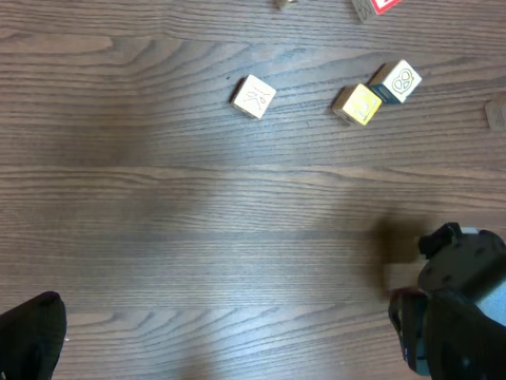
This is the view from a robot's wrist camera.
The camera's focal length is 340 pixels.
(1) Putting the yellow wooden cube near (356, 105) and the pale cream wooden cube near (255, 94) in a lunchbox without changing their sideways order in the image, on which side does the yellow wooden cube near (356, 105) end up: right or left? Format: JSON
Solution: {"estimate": "right"}
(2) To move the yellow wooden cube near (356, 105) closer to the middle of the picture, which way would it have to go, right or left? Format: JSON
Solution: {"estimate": "left"}
